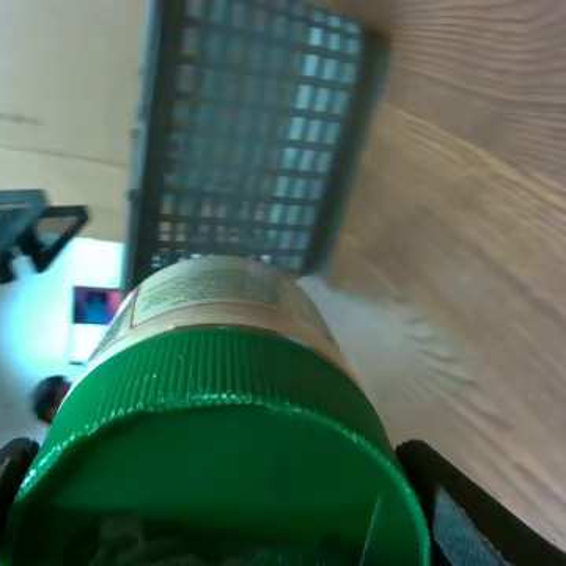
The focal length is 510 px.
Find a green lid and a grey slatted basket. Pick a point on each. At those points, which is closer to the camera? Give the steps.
Green lid: pixel (216, 437), depth: about 7.8 cm
Grey slatted basket: pixel (264, 68), depth: about 54.9 cm
Depths: 7.8 < 54.9
Closer: green lid
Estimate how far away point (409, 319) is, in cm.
49.7
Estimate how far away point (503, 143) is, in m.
0.40
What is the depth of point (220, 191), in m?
0.61
